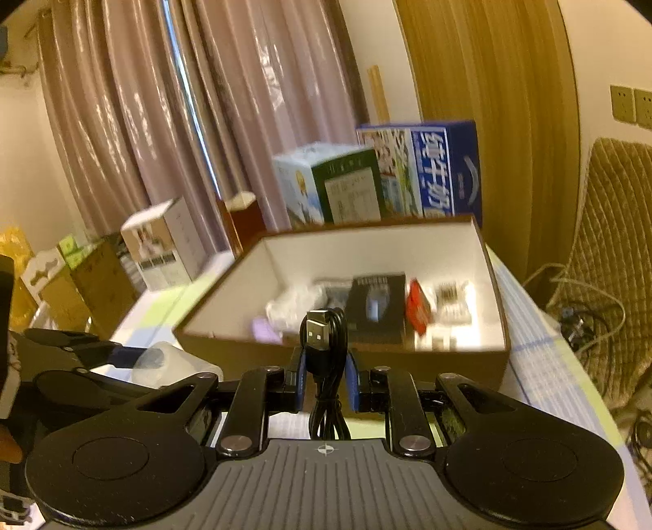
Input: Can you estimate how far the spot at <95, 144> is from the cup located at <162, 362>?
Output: 1799 millimeters.
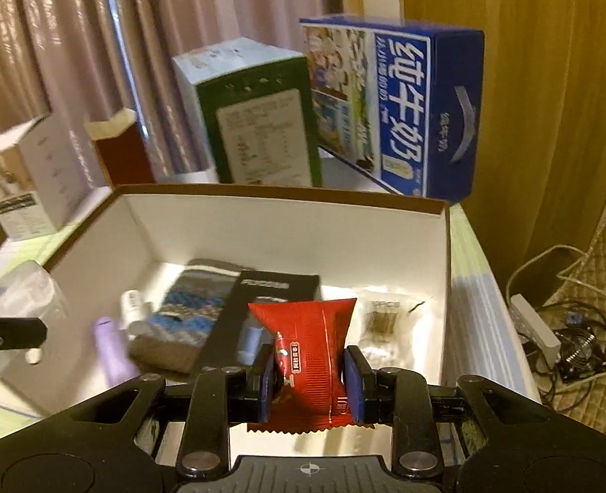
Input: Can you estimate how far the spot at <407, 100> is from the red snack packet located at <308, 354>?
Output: 342 millimeters.
